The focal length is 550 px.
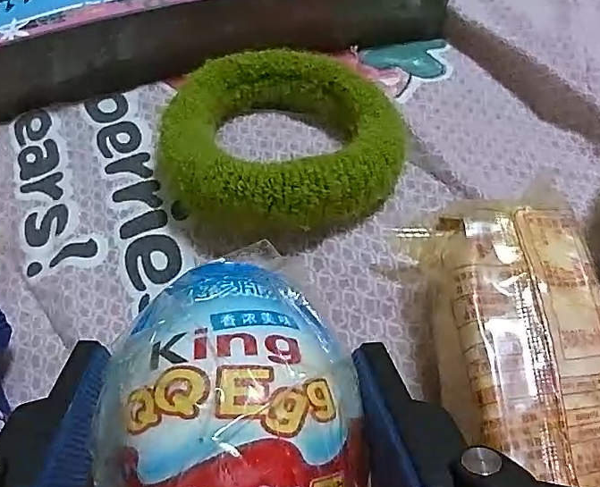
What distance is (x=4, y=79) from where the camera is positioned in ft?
0.608

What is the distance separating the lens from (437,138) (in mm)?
186

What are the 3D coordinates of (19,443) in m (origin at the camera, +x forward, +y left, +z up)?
(0.078, 0.045, -0.034)

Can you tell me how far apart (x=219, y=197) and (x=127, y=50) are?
8.7cm

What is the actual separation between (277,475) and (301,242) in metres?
0.082

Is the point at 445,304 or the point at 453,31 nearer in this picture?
the point at 445,304

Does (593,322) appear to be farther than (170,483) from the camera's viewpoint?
Yes

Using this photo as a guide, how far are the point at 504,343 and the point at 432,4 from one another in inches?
6.36

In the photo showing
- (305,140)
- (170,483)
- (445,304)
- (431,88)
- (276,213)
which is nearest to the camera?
(170,483)

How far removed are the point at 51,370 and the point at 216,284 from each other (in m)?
0.063

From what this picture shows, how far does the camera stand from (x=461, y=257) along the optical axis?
125 mm

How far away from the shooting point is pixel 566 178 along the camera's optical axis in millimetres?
175

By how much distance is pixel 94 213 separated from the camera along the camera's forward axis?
0.552 feet

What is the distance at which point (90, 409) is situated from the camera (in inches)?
3.92

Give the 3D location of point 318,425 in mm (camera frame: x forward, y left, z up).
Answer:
(92, -4, -31)

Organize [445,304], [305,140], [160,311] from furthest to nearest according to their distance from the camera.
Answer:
[305,140] > [445,304] > [160,311]

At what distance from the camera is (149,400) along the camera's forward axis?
0.091 m

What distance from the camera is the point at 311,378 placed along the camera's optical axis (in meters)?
0.096

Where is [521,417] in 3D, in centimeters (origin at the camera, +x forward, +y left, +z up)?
(10.4, -4.6, -3.6)

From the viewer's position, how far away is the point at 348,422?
0.100 metres

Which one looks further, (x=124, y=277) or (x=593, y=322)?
(x=124, y=277)

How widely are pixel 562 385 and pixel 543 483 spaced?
0.115 feet

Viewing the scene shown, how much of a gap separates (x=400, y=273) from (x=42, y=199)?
0.392ft
